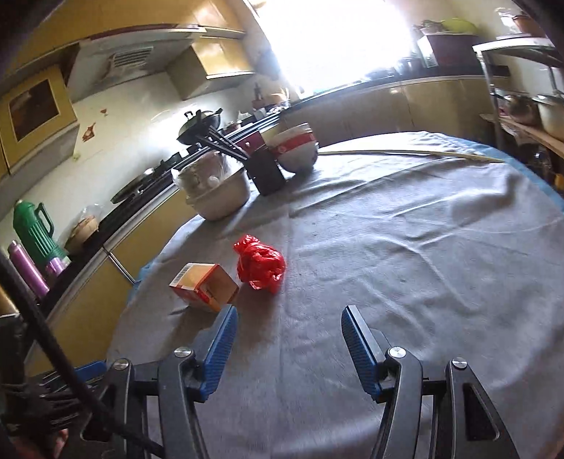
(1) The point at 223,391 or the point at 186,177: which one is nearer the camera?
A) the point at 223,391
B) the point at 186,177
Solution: A
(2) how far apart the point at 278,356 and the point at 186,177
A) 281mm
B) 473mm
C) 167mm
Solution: B
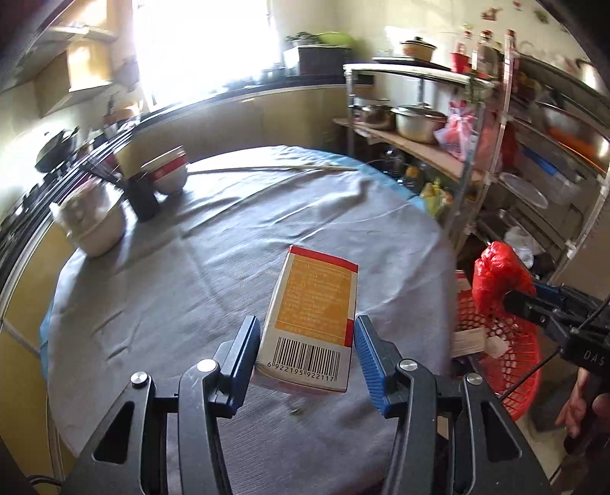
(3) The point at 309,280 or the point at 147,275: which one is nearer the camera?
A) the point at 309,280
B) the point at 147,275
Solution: A
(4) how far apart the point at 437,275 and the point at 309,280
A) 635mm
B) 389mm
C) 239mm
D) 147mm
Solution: C
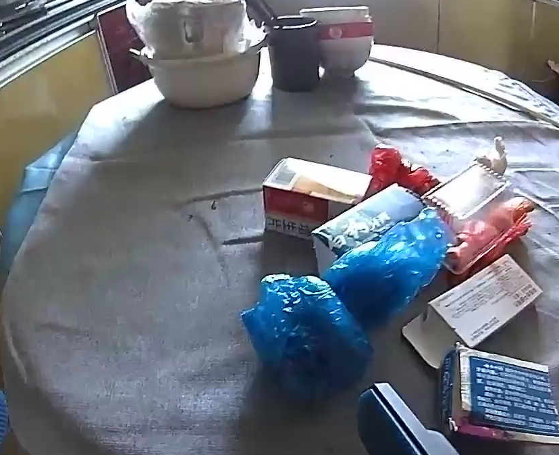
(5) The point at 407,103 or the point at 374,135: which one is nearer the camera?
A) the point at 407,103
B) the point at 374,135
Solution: B
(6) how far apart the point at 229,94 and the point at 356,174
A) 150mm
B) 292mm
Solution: B
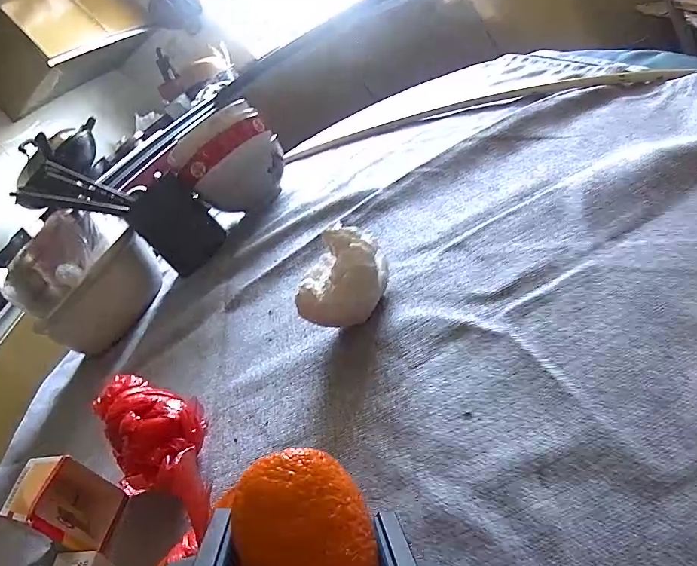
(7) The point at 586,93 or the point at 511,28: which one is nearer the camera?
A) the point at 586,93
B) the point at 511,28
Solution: A
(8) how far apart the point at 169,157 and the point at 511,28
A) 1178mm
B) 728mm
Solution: A
